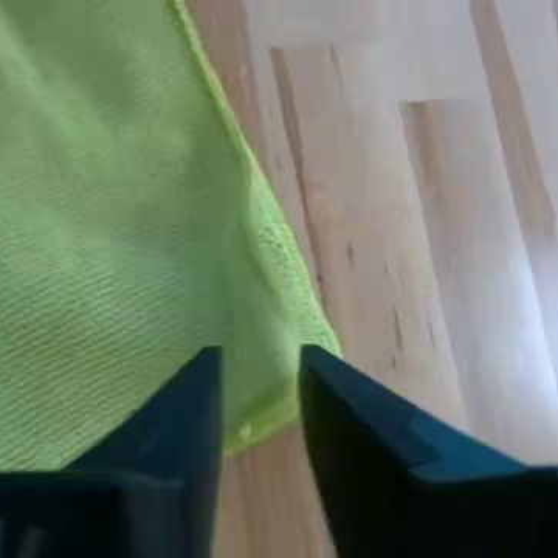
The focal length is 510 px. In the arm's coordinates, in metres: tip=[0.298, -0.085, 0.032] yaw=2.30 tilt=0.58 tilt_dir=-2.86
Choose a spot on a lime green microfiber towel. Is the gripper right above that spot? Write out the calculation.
Lime green microfiber towel: pixel (0, 231)
Going straight down, the gripper lands at: (214, 364)
Offset right in the picture ≈ -0.059 m
Offset up in the picture ≈ 0.034 m
Picture right, in the arm's axes = (cos(yaw), sin(yaw)) = (cos(2.30), sin(2.30)) = (-0.666, 0.746)
Picture up, in the arm's axes = (-sin(yaw), cos(yaw)) = (-0.746, -0.666)
Move = offset right * picture right + offset up * picture up = -0.059 * (-0.666, 0.746) + 0.034 * (-0.746, -0.666) = (0.014, -0.067) m
Goal = tip + move = (0.298, -0.085) + (0.014, -0.067) = (0.312, -0.152) m
Distance to move = sqrt(0.014^2 + (-0.067)^2) = 0.068 m
Lined up (within 0.02 m)? 0.068 >= 0.02, so no
